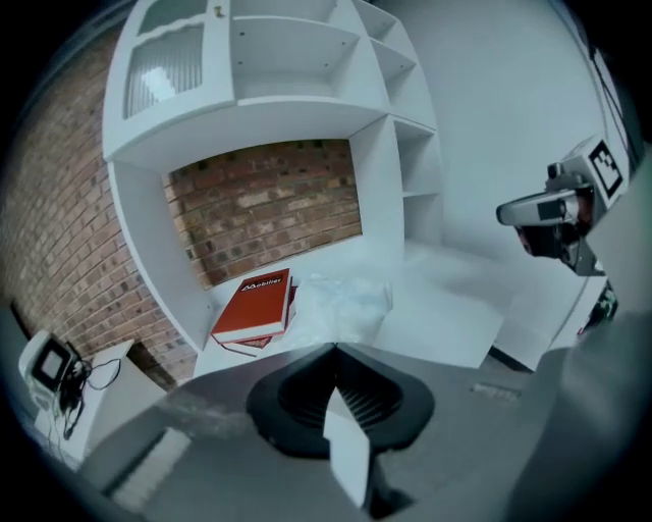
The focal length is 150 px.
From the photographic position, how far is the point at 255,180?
1.591ft

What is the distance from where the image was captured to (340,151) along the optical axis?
579mm

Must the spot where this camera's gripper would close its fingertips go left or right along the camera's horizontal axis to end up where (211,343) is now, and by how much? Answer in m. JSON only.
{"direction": "left", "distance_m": 0.333}

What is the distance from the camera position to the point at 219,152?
13.74 inches

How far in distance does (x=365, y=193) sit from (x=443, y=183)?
0.338 m

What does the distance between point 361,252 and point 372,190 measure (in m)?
0.269

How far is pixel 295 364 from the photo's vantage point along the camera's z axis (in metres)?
0.073

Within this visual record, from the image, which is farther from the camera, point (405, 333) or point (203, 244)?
point (203, 244)

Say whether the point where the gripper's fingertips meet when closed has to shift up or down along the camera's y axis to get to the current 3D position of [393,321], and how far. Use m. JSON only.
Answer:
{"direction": "down", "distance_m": 0.079}

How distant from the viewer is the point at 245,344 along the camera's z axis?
0.272 m

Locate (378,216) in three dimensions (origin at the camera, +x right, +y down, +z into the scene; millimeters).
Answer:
(180, -178, 543)

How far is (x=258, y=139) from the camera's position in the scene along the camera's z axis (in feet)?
1.175

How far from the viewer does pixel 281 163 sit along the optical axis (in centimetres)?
50.3

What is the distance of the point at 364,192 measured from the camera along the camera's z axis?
56.0 centimetres

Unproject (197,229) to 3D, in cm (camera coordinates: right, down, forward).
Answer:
(-47.9, -12.5, 44.5)

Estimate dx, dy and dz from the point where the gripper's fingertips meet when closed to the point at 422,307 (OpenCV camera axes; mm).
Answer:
(223, 54, 233)

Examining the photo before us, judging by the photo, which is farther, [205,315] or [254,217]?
[254,217]

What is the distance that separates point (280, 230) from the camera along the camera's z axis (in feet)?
1.933

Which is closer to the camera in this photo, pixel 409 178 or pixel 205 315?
pixel 205 315

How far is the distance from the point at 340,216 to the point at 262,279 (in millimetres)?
441

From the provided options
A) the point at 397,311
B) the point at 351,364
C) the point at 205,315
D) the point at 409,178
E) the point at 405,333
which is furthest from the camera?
the point at 409,178

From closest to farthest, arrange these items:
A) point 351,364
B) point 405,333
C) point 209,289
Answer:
point 351,364, point 405,333, point 209,289

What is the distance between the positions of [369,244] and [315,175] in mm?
369

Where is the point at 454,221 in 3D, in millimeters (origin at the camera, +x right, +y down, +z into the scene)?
(524, -180, 528)

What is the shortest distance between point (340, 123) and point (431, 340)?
62.5 cm

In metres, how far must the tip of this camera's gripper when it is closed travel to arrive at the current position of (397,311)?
0.294

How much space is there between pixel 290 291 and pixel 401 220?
406mm
